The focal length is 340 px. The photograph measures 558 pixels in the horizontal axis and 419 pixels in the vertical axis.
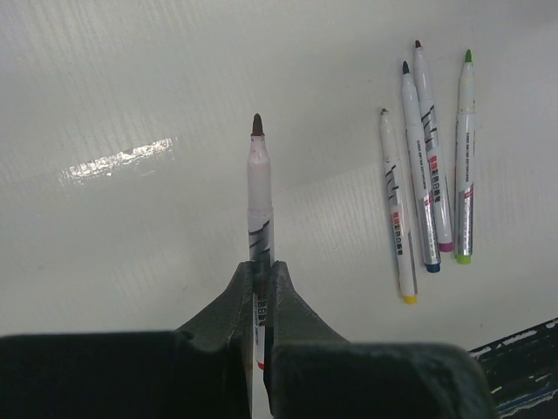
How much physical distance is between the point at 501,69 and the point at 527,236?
0.118 meters

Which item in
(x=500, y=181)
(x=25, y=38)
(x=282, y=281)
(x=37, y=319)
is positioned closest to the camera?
(x=282, y=281)

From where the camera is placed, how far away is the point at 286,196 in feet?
0.668

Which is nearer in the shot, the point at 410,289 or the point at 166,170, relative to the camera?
the point at 166,170

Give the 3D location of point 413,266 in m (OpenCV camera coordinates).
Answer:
(0.087, 0.036, 0.226)

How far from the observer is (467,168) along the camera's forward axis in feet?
0.693

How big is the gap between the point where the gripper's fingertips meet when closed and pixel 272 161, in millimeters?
73

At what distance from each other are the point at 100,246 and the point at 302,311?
0.492 ft

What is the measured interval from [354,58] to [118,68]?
4.99 inches

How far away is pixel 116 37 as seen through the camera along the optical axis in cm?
16.8

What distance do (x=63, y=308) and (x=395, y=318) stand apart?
214 millimetres

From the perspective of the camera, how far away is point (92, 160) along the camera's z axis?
0.181 meters

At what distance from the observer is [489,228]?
0.233 meters

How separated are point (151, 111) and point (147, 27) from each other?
41 millimetres

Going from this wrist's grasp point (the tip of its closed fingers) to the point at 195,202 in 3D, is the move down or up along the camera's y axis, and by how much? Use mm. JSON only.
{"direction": "up", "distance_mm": 30}

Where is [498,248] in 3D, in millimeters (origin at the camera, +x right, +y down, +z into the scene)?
(153, 25, 239)

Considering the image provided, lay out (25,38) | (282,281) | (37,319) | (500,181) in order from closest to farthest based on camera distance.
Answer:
(282,281) < (25,38) < (37,319) < (500,181)

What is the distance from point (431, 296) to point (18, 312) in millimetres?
263

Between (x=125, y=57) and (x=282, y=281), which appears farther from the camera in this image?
(x=125, y=57)

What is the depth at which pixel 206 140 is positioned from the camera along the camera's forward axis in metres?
0.188

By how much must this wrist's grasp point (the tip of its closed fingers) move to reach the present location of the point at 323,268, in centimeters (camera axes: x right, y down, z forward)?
(3.4, 1.1, 7.2)

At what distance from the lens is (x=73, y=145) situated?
0.178m

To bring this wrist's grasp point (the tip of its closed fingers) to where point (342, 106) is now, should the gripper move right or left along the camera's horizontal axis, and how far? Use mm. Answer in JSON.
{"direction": "right", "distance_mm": 42}

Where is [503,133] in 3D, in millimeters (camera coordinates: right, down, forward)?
(143, -51, 217)

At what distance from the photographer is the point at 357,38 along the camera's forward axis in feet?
0.616

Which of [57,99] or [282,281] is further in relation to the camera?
[57,99]

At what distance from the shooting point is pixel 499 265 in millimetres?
243
